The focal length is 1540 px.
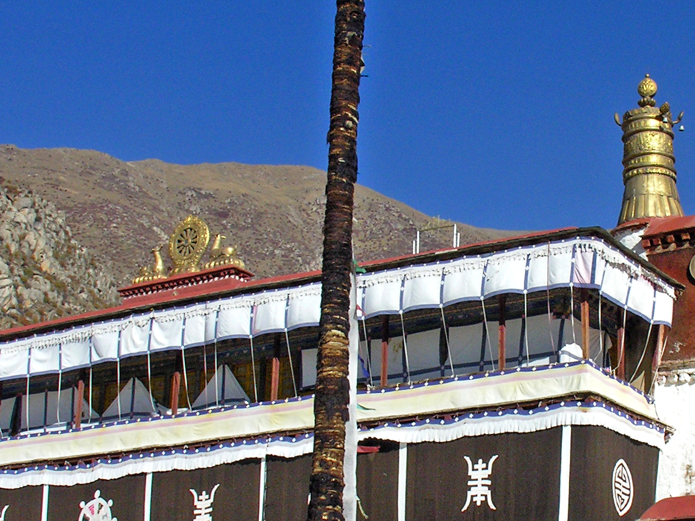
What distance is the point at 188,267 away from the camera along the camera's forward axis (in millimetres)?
34899

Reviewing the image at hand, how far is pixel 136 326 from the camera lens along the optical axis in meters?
28.8

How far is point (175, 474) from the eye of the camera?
26.3 metres

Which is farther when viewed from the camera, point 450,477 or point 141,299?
point 141,299

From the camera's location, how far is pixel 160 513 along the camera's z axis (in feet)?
86.5

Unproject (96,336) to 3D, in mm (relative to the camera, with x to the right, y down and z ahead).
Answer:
(-4674, 1445, 29383)

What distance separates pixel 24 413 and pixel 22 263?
49679 millimetres

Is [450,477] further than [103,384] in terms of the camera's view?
No

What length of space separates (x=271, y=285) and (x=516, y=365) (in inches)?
207

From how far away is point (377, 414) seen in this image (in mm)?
24397

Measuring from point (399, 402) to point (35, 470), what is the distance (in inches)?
310

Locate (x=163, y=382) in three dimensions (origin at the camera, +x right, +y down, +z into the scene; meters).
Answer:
(-3.44, 2.30, 29.24)

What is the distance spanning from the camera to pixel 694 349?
25.2 metres

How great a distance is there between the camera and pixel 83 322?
29.8 meters

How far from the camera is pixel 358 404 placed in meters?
23.0

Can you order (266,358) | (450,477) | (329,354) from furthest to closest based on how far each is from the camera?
(266,358) → (450,477) → (329,354)

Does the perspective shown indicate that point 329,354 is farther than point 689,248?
No

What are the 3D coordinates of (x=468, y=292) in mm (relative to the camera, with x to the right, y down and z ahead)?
(1905, 507, 24120)

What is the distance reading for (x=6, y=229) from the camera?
81184 mm

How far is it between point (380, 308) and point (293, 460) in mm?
2835

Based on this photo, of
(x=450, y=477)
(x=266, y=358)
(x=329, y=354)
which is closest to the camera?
(x=329, y=354)

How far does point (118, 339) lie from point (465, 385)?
806cm

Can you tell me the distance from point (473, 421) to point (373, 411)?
198 centimetres
